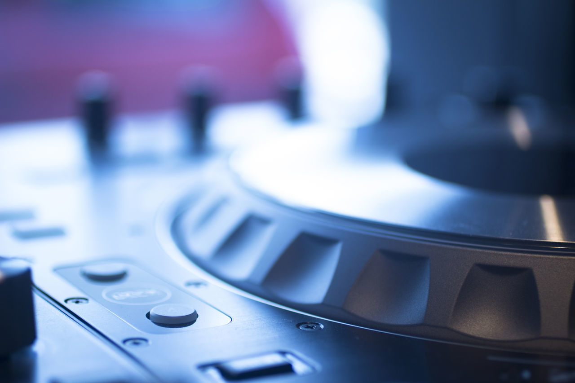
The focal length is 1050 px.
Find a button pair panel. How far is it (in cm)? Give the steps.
Pixel: (141, 298)
Opposite edges: (59, 268), (226, 323)
Size in pixels = sqrt((226 - 59)^2 + (323 - 268)^2) = 176 px
Actual size ≈ 3.4 cm
Depth = focal length * actual size / size in pixels = 1050 * 3.4 / 176 = 20.3 cm
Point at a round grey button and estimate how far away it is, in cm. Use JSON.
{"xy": [173, 314], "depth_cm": 19.3}
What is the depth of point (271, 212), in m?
0.223
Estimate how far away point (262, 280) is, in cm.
20.9
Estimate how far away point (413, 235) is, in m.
0.199
